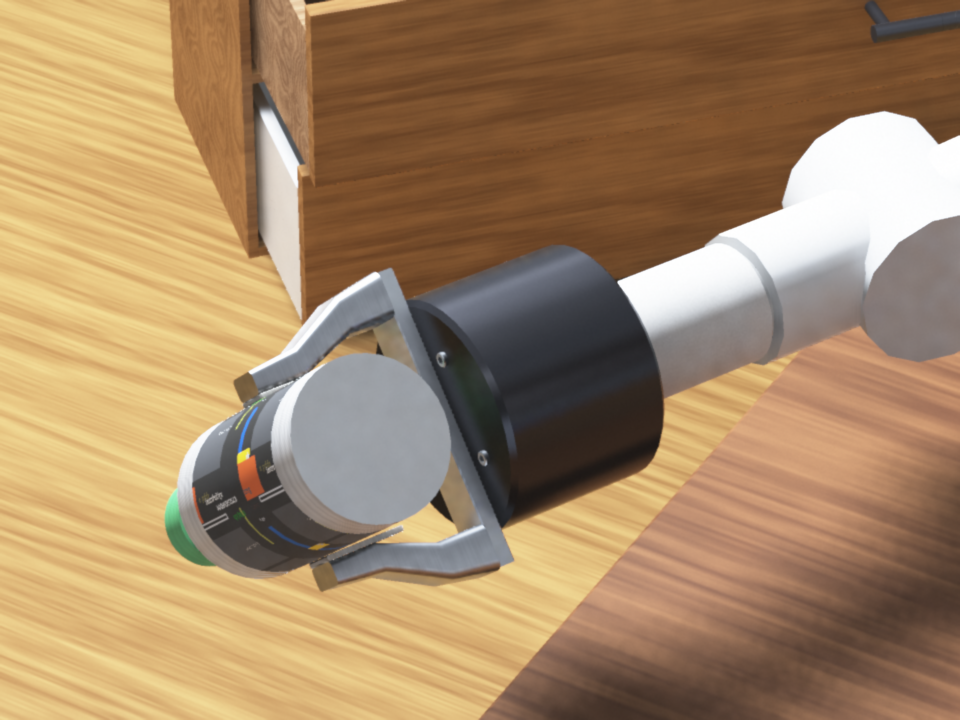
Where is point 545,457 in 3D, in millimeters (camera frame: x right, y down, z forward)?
(21, 31, 1288)

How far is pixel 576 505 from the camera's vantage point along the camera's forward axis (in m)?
2.42

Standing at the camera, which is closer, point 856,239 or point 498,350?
point 498,350

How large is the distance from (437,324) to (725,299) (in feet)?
0.35

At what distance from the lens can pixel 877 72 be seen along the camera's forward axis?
2.52 metres

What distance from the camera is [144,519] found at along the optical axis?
2412 millimetres

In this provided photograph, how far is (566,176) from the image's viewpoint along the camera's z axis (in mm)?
2532

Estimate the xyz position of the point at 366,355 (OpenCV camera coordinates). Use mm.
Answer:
(-34, -1, 1229)

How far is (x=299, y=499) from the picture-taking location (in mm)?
1220

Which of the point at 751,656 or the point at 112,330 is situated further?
the point at 112,330

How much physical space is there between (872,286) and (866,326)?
0.65 inches

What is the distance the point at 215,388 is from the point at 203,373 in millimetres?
17

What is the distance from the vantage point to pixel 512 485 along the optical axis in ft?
4.22

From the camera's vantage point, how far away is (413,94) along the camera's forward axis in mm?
2422

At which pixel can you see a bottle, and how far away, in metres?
(311, 469), 1.213 metres

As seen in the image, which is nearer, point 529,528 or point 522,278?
point 522,278

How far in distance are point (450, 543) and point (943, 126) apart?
4.463ft

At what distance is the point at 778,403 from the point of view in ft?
4.87
